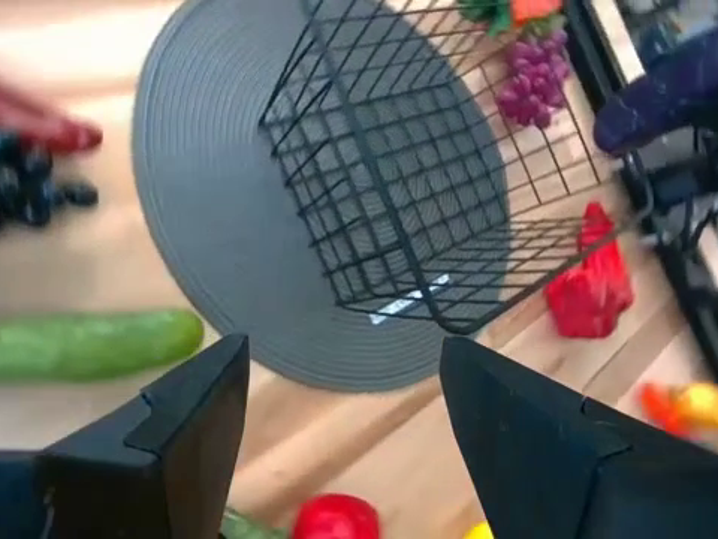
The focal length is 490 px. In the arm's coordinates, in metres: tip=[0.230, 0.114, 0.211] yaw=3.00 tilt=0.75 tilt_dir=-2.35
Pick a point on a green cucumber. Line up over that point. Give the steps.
Green cucumber: pixel (24, 343)
Where the gripper would land: (151, 377)
Error right in the image ≈ -0.071 m
Error up in the image ≈ 0.015 m
Image right, in the arm's axes = (cos(yaw), sin(yaw)) = (cos(3.00), sin(3.00)) = (-0.990, 0.141)
Image up, in the arm's axes = (-sin(yaw), cos(yaw)) = (-0.141, -0.990)
Move = error right × image right + error up × image up = -0.071 × (-0.990, 0.141) + 0.015 × (-0.141, -0.990) = (0.068, -0.025) m
Target = tip + move = (0.230, 0.114) + (0.068, -0.025) = (0.298, 0.089) m
Distance to move = √(0.068² + (-0.025)²) = 0.072 m
Already lined up (within 0.02 m)? 0.072 ≥ 0.02, so no
